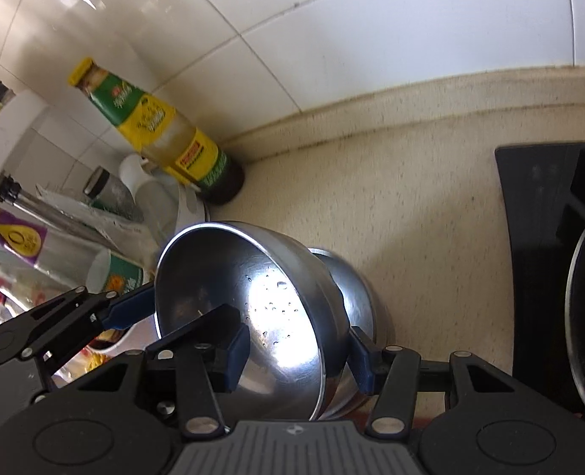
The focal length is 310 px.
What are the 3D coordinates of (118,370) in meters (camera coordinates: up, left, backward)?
(-0.038, 0.051, -0.076)

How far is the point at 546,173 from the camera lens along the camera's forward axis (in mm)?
208

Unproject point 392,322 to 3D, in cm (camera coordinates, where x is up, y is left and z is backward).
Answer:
(-6.8, -8.1, -24.0)

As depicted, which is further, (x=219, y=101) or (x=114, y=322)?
(x=219, y=101)

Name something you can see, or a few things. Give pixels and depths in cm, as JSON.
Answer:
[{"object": "sauce bottle", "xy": [156, 129], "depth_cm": 31.6}, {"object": "beige counter", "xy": [419, 218], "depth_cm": 26.8}, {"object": "tilted steel bowl", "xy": [249, 303], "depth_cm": 17.5}]

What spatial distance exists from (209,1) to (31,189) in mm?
465

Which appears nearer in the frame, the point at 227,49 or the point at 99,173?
the point at 227,49

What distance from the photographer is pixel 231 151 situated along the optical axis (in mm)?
428

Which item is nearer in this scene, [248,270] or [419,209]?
[248,270]

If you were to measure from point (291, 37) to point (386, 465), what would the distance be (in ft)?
1.076

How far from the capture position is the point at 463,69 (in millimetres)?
253

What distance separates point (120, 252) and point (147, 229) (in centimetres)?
5.9

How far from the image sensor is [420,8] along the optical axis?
209 millimetres

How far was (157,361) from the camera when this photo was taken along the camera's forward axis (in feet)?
0.289

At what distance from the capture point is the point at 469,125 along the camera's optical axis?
0.279m

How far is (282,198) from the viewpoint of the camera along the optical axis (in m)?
0.374

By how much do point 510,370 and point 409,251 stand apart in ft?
0.435

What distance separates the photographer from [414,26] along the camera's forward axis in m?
0.228
